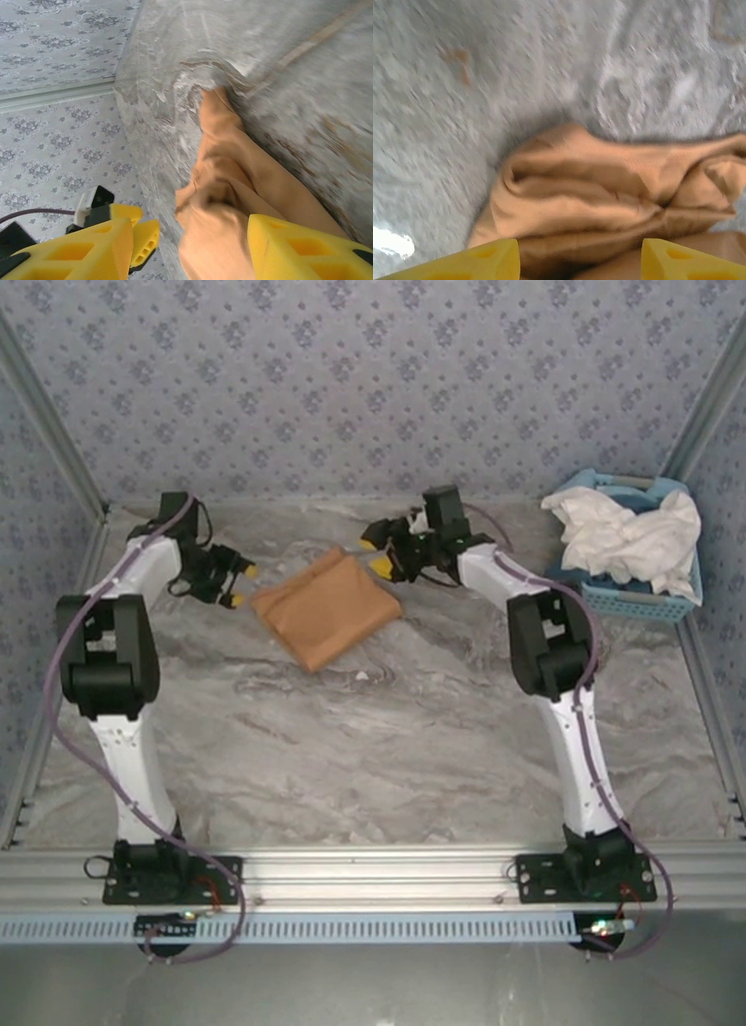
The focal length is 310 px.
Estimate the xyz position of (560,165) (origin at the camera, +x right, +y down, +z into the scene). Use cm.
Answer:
(0.0, 1.1, 14.0)

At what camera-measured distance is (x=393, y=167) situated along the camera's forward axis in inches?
4.42

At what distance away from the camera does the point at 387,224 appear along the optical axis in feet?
0.41

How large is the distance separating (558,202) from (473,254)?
2.39 inches

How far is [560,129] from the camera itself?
132 millimetres

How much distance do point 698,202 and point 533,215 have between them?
0.422ft

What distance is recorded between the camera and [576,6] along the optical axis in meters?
0.11

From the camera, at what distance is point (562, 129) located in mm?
132

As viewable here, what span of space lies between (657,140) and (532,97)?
0.09m

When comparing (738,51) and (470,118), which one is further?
(738,51)

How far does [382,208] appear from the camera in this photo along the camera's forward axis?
119 mm

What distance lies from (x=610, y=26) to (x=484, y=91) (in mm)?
56

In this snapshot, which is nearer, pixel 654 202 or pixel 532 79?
pixel 532 79

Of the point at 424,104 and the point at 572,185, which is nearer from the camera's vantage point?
the point at 424,104

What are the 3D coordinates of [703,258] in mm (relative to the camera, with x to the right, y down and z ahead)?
(35, 29, 73)

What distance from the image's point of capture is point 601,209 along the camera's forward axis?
15.4cm

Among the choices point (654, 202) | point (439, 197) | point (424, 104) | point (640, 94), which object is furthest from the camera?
point (654, 202)

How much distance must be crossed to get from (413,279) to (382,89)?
0.06 metres

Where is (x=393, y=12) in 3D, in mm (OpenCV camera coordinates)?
(-46, -36, 89)

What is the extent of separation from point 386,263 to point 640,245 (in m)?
0.14

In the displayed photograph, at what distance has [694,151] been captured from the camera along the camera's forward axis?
0.20 metres

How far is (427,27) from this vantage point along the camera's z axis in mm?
94

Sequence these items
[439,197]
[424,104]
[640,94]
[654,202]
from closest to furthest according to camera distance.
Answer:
[424,104] < [439,197] < [640,94] < [654,202]
